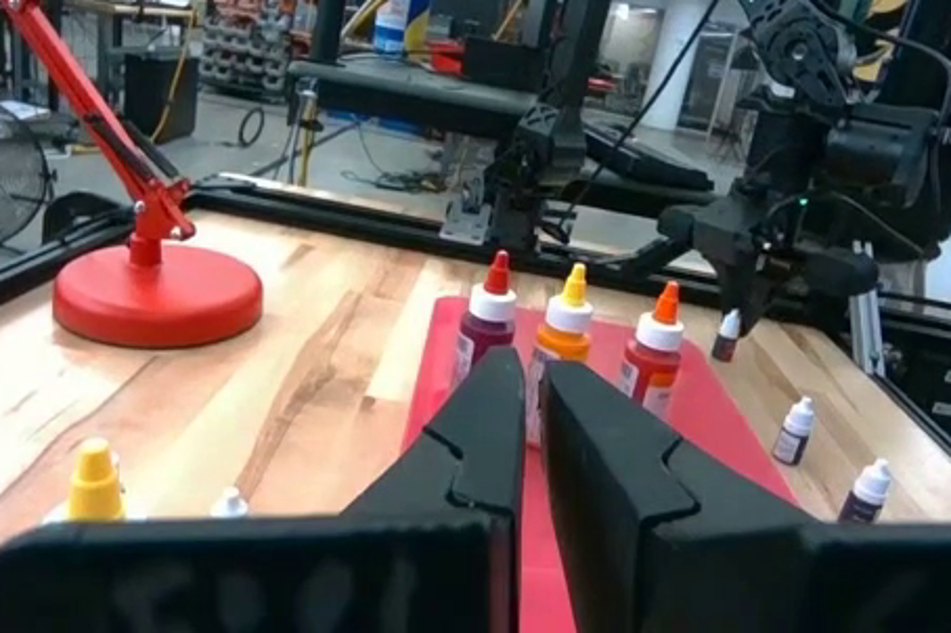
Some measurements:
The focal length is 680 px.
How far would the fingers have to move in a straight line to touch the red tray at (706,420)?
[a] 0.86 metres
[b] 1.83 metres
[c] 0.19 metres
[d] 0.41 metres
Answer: d
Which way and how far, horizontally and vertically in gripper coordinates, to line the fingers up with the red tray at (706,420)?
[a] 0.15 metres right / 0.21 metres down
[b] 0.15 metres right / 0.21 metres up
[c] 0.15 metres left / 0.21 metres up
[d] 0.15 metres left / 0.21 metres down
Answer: a
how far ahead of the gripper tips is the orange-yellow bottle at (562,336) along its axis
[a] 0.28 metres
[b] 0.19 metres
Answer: a
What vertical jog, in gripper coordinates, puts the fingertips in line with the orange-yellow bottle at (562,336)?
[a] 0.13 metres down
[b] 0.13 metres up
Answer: a
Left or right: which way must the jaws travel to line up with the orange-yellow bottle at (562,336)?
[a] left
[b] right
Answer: b
